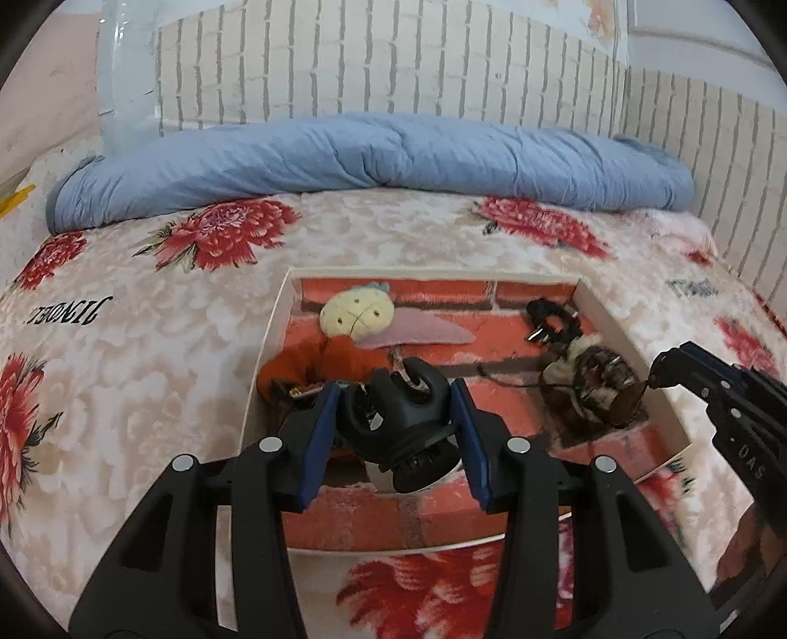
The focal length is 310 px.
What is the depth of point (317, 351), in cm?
20.2
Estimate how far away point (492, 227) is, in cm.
47.9
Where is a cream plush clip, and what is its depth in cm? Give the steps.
Pixel: (357, 310)
Edges: (320, 328), (392, 300)
Size in pixels = sqrt((392 - 320)^2 + (328 - 300)^2) = 77 px
Actual size ≈ 6.0 cm
Distance = focal length * actual size / size in pixels = 310 * 6.0 / 77 = 24.2 cm
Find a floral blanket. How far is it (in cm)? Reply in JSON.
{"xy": [148, 354], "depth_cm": 21.7}
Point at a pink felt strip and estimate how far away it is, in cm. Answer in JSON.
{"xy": [418, 334], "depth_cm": 24.5}
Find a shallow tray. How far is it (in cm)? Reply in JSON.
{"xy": [508, 396], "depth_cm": 22.0}
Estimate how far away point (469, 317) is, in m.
0.29
